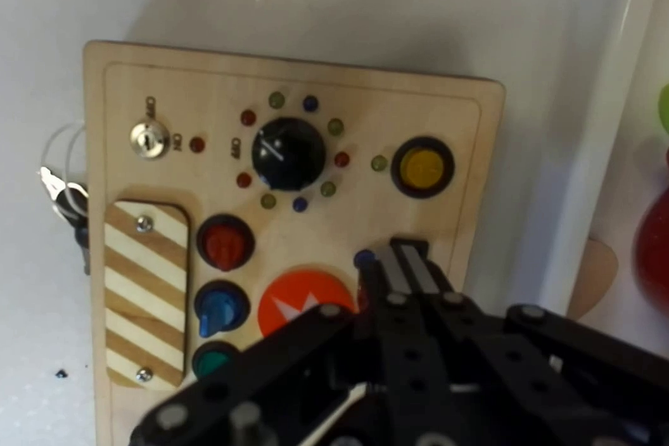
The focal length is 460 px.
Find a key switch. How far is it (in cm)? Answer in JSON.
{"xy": [149, 139], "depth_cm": 16.9}
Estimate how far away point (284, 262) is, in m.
0.184
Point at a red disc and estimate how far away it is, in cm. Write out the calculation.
Position in the image: (301, 297)
Endpoints: (257, 309), (343, 282)
Apparent size = sqrt((343 - 257)^2 + (309 - 282)^2) = 90 px
Actual size ≈ 3.7 cm
Distance from the camera = focal length * actual size / apparent size = 460 * 3.7 / 90 = 18.9 cm
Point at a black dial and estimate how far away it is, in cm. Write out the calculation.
Position in the image: (287, 153)
Endpoints: (251, 154), (326, 154)
Apparent size = 326 - 251 = 75 px
Actual size ≈ 2.7 cm
Distance from the camera = focal length * actual size / apparent size = 460 * 2.7 / 75 = 16.6 cm
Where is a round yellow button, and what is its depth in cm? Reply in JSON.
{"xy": [423, 168], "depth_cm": 16.9}
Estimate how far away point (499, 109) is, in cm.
16.4
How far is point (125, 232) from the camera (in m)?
0.178
